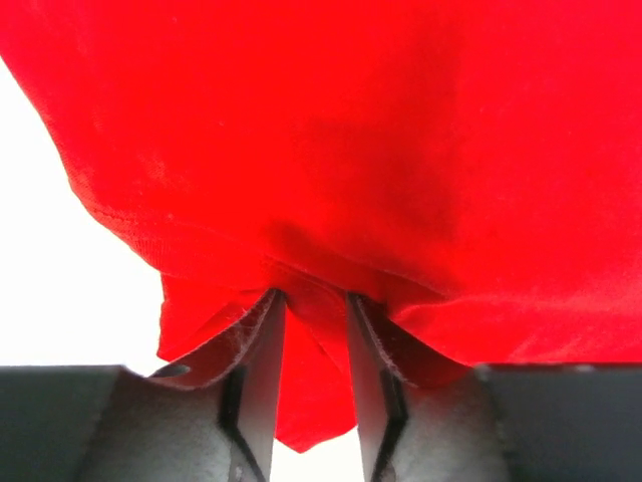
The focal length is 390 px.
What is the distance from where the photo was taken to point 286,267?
13.8 centimetres

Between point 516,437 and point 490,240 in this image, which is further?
point 490,240

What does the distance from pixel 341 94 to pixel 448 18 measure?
0.102 ft

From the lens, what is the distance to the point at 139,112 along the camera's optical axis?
0.361 feet

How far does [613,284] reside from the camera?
132 millimetres

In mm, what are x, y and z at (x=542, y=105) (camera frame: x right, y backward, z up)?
(60, -105, 37)

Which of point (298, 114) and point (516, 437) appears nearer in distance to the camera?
point (516, 437)

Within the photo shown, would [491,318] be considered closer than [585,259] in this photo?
No

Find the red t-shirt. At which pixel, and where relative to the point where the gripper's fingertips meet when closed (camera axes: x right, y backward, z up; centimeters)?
(401, 151), offset (2.5, 3.8, 4.6)

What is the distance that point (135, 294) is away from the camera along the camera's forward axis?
154 millimetres

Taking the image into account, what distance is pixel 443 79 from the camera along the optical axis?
10.0 centimetres

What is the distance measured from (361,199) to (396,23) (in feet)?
0.16

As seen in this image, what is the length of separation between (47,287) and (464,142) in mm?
156

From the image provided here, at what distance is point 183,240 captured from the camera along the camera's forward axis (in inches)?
5.21

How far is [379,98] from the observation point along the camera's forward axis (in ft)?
0.34

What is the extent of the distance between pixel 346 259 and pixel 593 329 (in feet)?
0.36

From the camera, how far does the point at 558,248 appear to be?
12.6 cm

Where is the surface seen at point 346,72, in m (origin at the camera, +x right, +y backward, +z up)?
(0.007, -0.100, 0.043)
